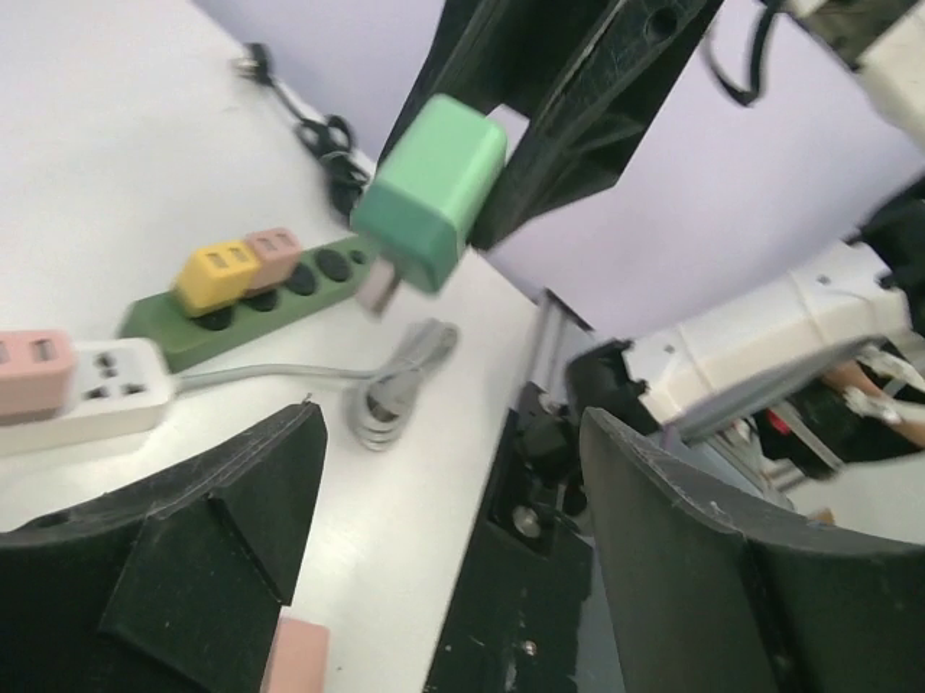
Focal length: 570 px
Imagine a barrier running down the left edge of the frame. Which would be nearer to it sideways, the pink block at pixel 32,361 or the pink cube at pixel 270,249?
a: the pink cube
b: the pink block
Answer: b
If a cover slid in from the right edge of the image, would the yellow cube at pixel 217,275 be hidden after or before the pink block at pixel 32,361?
a: before
b: after
Answer: a
If the only one of the pink block at pixel 32,361 and the pink cube at pixel 270,249 left unmoved is the one nearest the lens, is the pink cube at pixel 270,249 left unmoved?
a: no
b: yes
Answer: a
Suppose a toy car drives from the yellow cube at pixel 217,275 straight to the photo's right side. Does it have to cross the middle of the photo?
a: yes
b: no
Answer: a
Is more or less of the pink cube at pixel 270,249 found on the photo's right half than on its left half?
a: less
b: more
Answer: a
